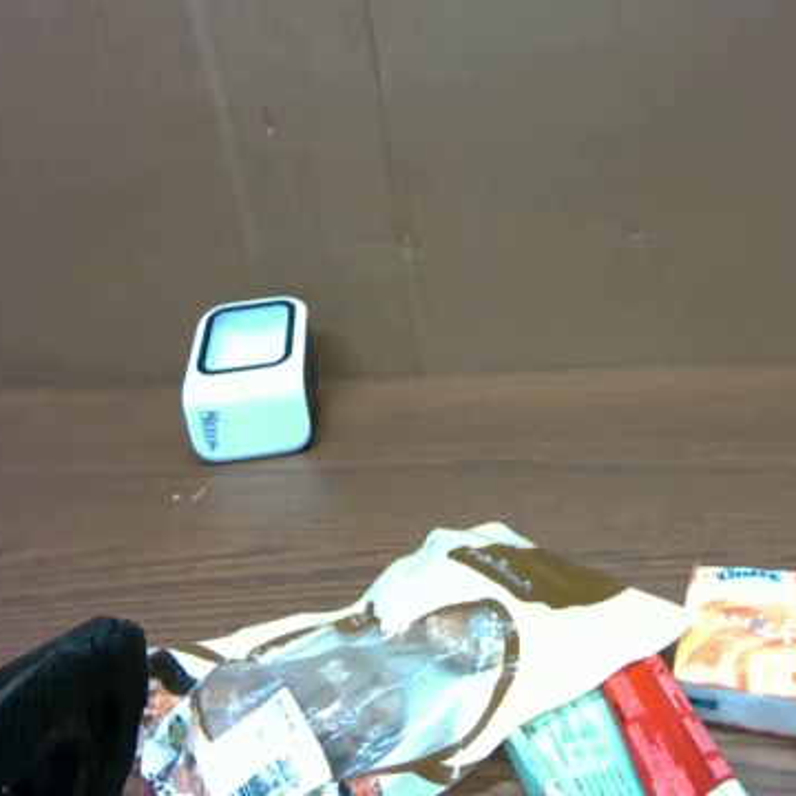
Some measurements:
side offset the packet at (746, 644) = right: 10.4 centimetres
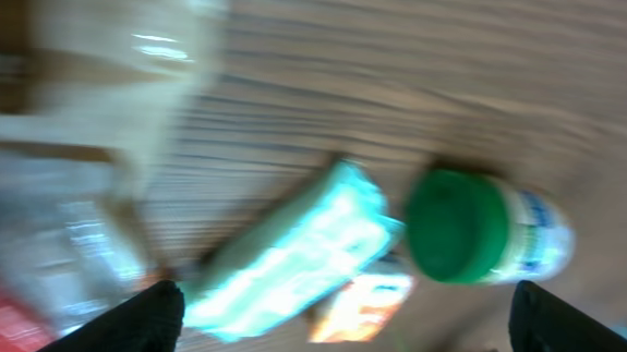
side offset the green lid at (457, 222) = right: 6.9 centimetres
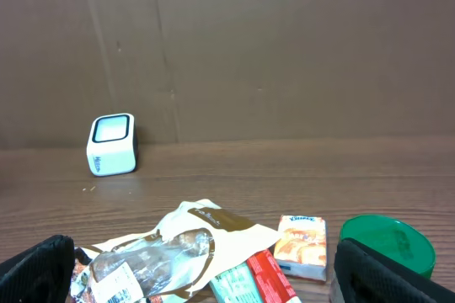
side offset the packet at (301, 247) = right: 10.2 centimetres
